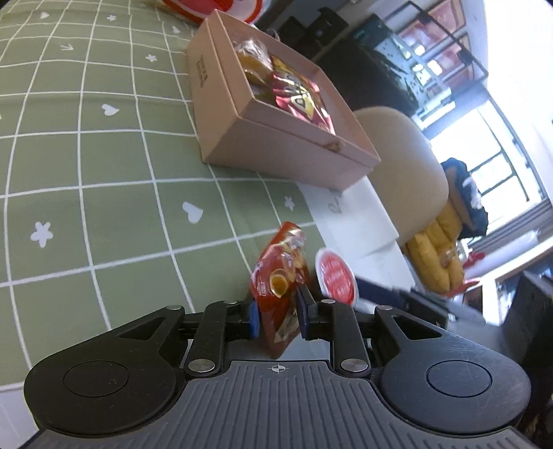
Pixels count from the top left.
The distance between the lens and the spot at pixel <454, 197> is 70.5 inches.
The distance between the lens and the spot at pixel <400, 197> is 24.4 inches.
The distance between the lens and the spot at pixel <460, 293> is 112.9 inches.
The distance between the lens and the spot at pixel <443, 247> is 69.5 inches.
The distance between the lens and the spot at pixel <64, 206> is 4.2 inches.
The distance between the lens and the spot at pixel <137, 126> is 6.4 inches.
